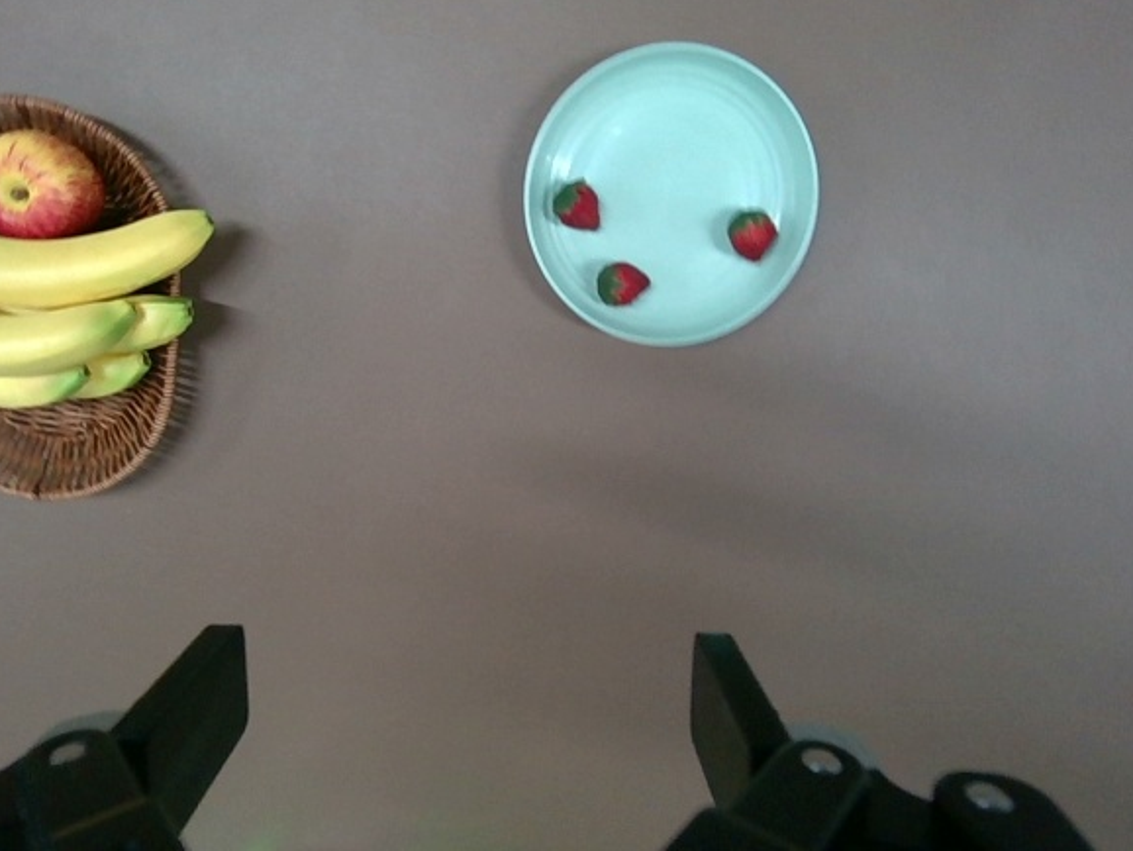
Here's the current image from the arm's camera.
the pale mint-green plate width (real): 0.199 m
sensor-to-brown wicker basket distance: 0.562 m
measured distance the brown wicker basket seen at (x=61, y=463) to the pale mint-green plate seen at (x=679, y=116): 0.514 m
